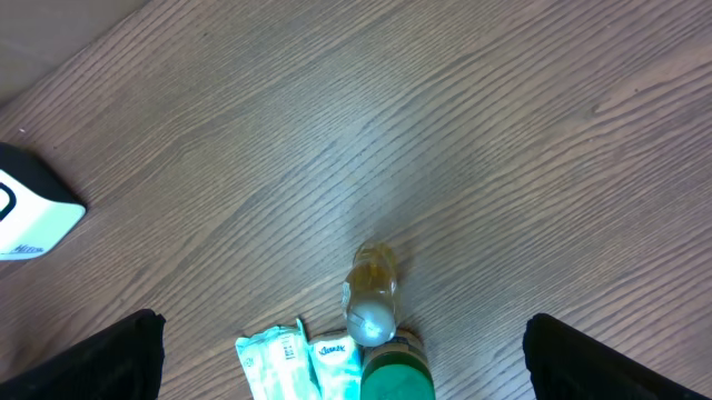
Question: how far ahead of the gripper tips is the bottle at pixel (369, 303) along its axis
Answer: 11.0 centimeters

Question: how far left-right is the white scanner relative to the hand
Answer: 32.4 centimeters left

Question: Does the end effector have to travel left to line up with the bottle at pixel (369, 303)?
Answer: no

